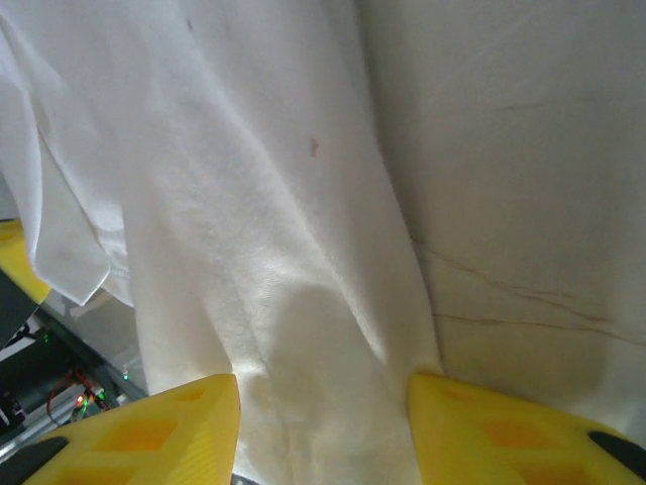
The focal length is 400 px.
Question: distance camera the point at column 150, row 62
Report lengths in centimetres.
Answer: 9.2 cm

Question: How far from the camera would you say the point at column 580, row 347 is? Report lengths in centimetres.
Answer: 6.1 cm

Question: Distance between the point at column 354, row 335 and the point at column 370, row 108 please
Report lengths in centimetres.
Answer: 4.8 cm

Question: distance from camera to the point at column 327, row 432? Report lengths in centimetres.
Answer: 10.2 cm

Question: What's the depth to the point at column 202, row 409? Report lengths in centimetres.
Answer: 7.2 cm

